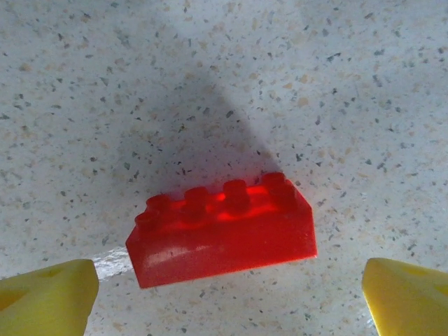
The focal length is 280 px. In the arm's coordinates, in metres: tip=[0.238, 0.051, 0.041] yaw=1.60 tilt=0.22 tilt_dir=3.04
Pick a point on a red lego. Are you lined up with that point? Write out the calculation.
Red lego: at (223, 232)
Where the gripper would land: (228, 268)
Error right in the picture ≈ -0.003 m
Error up in the picture ≈ 0.013 m
Picture right, in the arm's axes = (cos(yaw), sin(yaw)) = (cos(1.60), sin(1.60)) = (-0.029, 1.000)
Picture up, in the arm's axes = (-sin(yaw), cos(yaw)) = (-1.000, -0.029)
Move = error right × picture right + error up × picture up = -0.003 × (-0.029, 1.000) + 0.013 × (-1.000, -0.029) = (-0.013, -0.003) m
Goal = tip + move = (0.238, 0.051) + (-0.013, -0.003) = (0.225, 0.048) m
Distance to move = √((-0.013)² + (-0.003)²) = 0.013 m
Lined up (within 0.02 m)? 0.013 < 0.02, so yes
